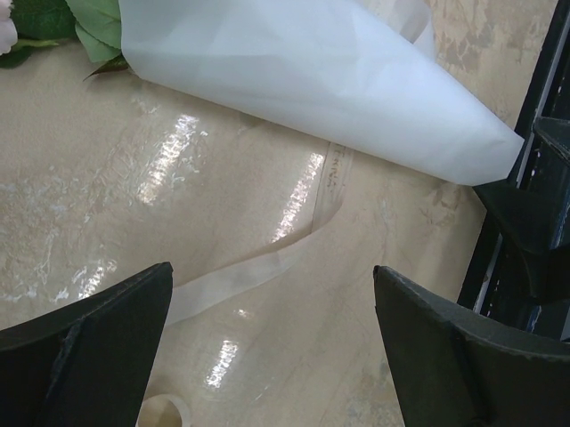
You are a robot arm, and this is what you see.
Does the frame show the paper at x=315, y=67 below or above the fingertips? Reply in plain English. In the frame, the paper at x=315, y=67 is above the fingertips.
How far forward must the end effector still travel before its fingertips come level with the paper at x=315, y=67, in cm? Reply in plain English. The paper at x=315, y=67 is 15 cm ahead.
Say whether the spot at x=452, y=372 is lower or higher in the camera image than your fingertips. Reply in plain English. The spot at x=452, y=372 is lower in the camera image.
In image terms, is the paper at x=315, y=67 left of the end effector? no
